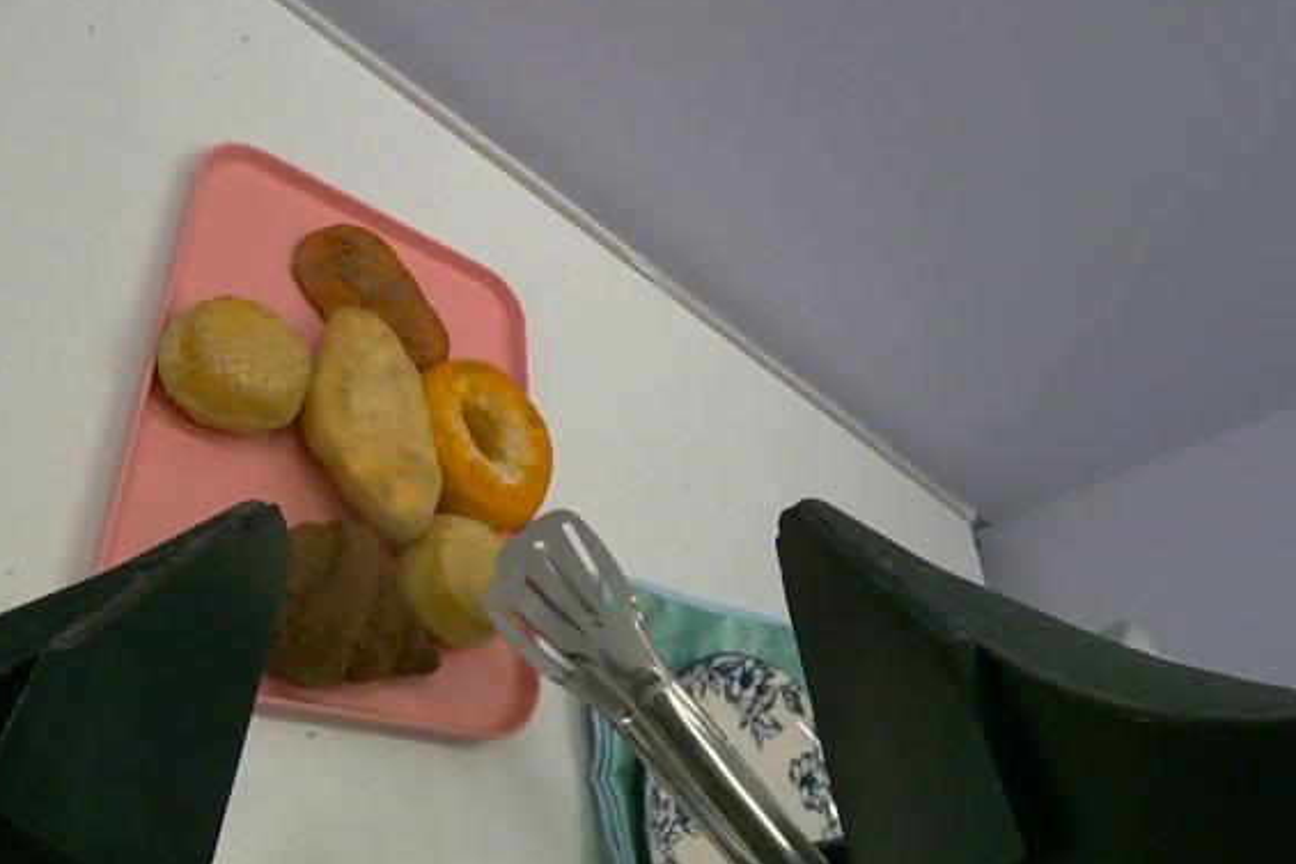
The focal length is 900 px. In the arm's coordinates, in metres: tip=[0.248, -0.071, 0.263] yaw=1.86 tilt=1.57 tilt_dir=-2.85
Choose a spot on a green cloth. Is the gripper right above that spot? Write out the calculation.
Green cloth: pixel (686, 629)
Going straight down, the gripper lands at: (62, 834)
Gap right in the image ≈ 0.306 m
Gap up in the image ≈ 0.167 m
Image right, in the arm's axes = (cos(yaw), sin(yaw)) = (cos(1.86), sin(1.86)) = (-0.285, 0.958)
Image up, in the arm's axes = (-sin(yaw), cos(yaw)) = (-0.958, -0.285)
Move = gap right × image right + gap up × image up = 0.306 × (-0.285, 0.958) + 0.167 × (-0.958, -0.285) = (-0.247, 0.246) m
New position = tip + move = (0.248, -0.071) + (-0.247, 0.246) = (0.001, 0.175) m
Length of the move = √((-0.247)² + 0.246²) = 0.349 m
Lined up (within 0.02 m)? 0.349 ≥ 0.02, so no
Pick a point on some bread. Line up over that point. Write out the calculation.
Bread: pixel (345, 266)
Going straight down, the gripper lands at: (62, 834)
Gap right in the image ≈ 0.041 m
Gap up in the image ≈ 0.288 m
Image right, in the arm's axes = (cos(yaw), sin(yaw)) = (cos(1.86), sin(1.86)) = (-0.285, 0.958)
Image up, in the arm's axes = (-sin(yaw), cos(yaw)) = (-0.958, -0.285)
Move = gap right × image right + gap up × image up = 0.041 × (-0.285, 0.958) + 0.288 × (-0.958, -0.285) = (-0.288, -0.043) m
New position = tip + move = (0.248, -0.071) + (-0.288, -0.043) = (-0.040, -0.114) m
Length of the move = √((-0.288)² + (-0.043)²) = 0.291 m
Lined up before moving (within 0.02 m)? 0.291 ≥ 0.02, so no
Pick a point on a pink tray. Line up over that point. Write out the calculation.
Pink tray: pixel (253, 205)
Going straight down, the gripper lands at: (62, 834)
Gap right in the image ≈ -0.010 m, after correcting for the viewing angle (in raw pixels, the point is right of the landing spot)
Gap up in the image ≈ 0.319 m
Image right, in the arm's axes = (cos(yaw), sin(yaw)) = (cos(1.86), sin(1.86)) = (-0.285, 0.958)
Image up, in the arm's axes = (-sin(yaw), cos(yaw)) = (-0.958, -0.285)
Move = gap right × image right + gap up × image up = -0.010 × (-0.285, 0.958) + 0.319 × (-0.958, -0.285) = (-0.303, -0.100) m
New position = tip + move = (0.248, -0.071) + (-0.303, -0.100) = (-0.055, -0.171) m
Length of the move = √((-0.303)² + (-0.100)²) = 0.319 m
Lined up before moving (within 0.02 m)? 0.319 ≥ 0.02, so no
